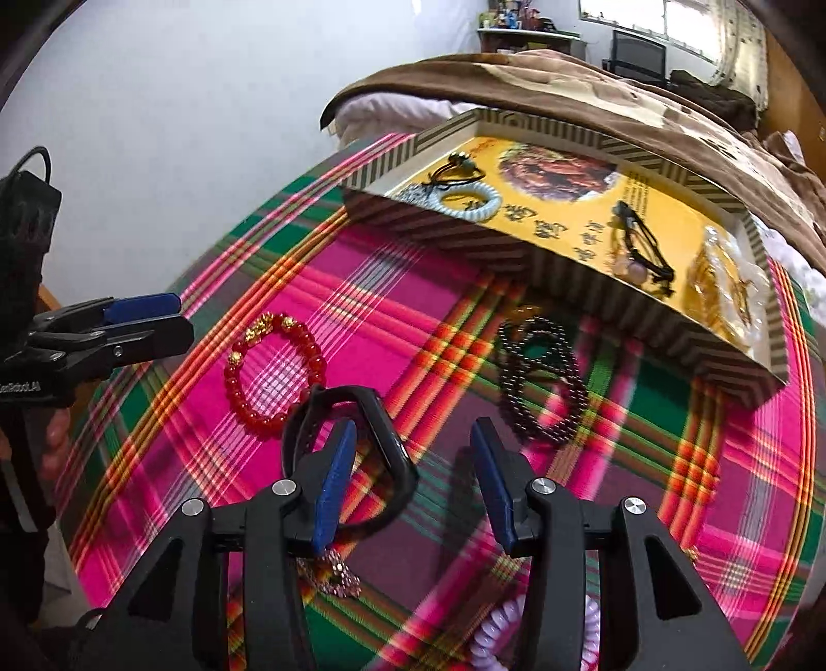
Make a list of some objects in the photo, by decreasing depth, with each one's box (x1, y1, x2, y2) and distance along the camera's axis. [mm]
black cord bracelet: [427, 152, 486, 189]; 246 mm
light blue coil hair tie: [426, 182, 502, 222]; 221 mm
red bead bracelet: [224, 312, 326, 438]; 176 mm
black cord bracelet: [613, 201, 675, 297]; 145 mm
black cord bracelet: [498, 316, 589, 449]; 144 mm
black bangle bracelet: [281, 385, 418, 542]; 131 mm
striped cardboard box: [342, 108, 788, 408]; 118 mm

